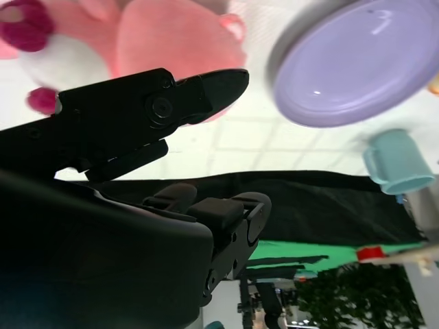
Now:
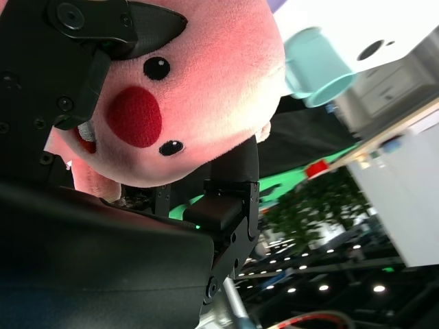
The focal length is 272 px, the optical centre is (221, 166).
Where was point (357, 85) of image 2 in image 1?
[434, 186]
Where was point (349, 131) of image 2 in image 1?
[416, 228]
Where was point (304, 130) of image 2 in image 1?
[367, 212]
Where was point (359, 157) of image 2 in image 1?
[421, 261]
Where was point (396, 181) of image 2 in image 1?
out of view
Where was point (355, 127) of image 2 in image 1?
[422, 227]
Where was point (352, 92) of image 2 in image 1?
[428, 192]
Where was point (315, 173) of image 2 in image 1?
[369, 257]
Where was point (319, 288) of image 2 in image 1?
out of view
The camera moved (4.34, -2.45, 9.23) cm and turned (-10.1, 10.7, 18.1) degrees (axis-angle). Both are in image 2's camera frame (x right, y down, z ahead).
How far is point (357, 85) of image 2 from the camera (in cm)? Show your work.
In image 1: (434, 186)
Lens distortion: small
With the camera's turn undone = (434, 186) rotated by (10.1, -10.7, -18.1) degrees = (355, 85)
Shift in x = 355 - 357 = -2 px, too small to triangulate
Estimated depth ≈ 186.4 cm
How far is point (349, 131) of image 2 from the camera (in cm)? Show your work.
In image 1: (416, 228)
Lens distortion: small
With the camera's turn undone = (416, 228) rotated by (10.1, -10.7, -18.1) degrees = (348, 127)
Shift in y = 127 - 131 = -4 px, too small to triangulate
Estimated depth ≈ 106.0 cm
